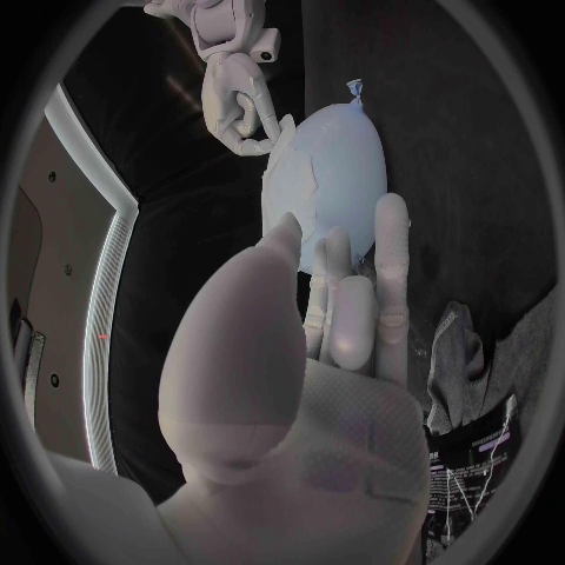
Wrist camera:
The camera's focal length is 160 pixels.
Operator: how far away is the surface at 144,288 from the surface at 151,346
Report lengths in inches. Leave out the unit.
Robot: 13.6
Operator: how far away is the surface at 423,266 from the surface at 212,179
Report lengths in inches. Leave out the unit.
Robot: 49.1
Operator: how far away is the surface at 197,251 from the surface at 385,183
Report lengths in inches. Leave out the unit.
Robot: 38.3
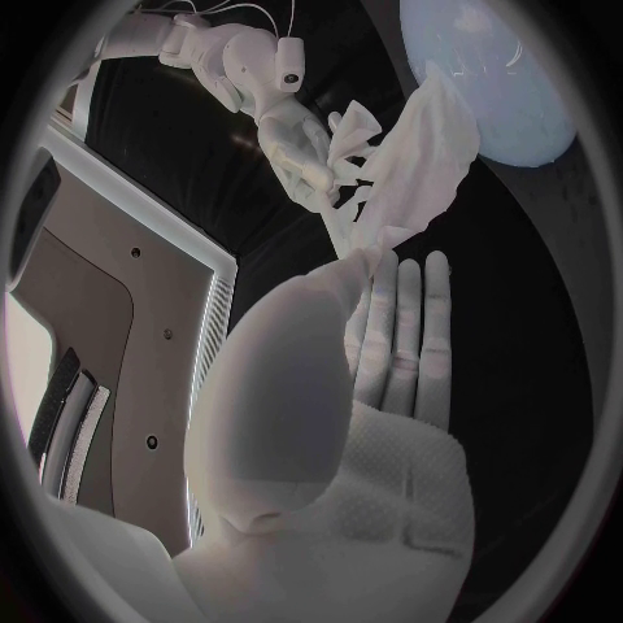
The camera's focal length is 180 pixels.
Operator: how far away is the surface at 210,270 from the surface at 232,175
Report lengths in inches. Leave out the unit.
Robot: 25.2
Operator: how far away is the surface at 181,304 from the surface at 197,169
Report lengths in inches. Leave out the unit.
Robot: 30.9
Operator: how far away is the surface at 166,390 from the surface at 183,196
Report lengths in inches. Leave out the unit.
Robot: 45.1
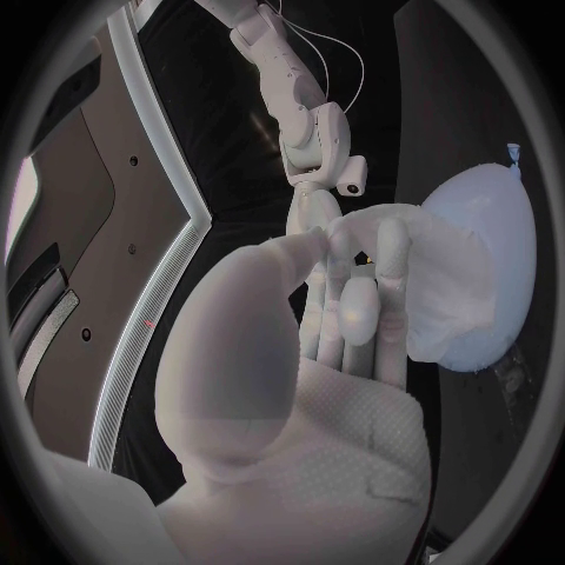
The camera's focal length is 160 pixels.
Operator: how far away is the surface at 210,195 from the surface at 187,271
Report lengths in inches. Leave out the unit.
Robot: 24.4
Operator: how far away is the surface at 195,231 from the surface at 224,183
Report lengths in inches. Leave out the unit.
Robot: 17.9
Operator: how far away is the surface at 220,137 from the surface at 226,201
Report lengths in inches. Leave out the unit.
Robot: 19.4
